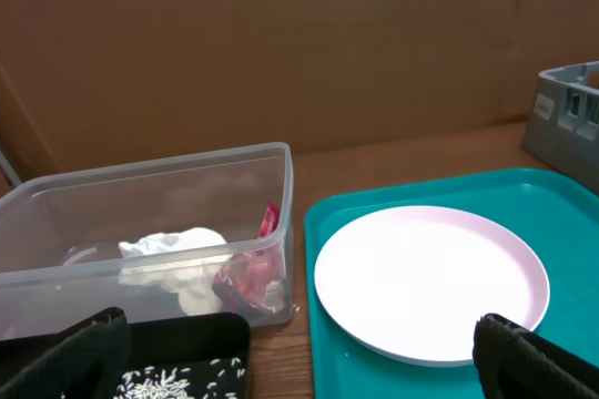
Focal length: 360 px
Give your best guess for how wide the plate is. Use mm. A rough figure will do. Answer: Roughly 180 millimeters
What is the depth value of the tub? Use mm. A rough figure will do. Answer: Roughly 428 millimeters
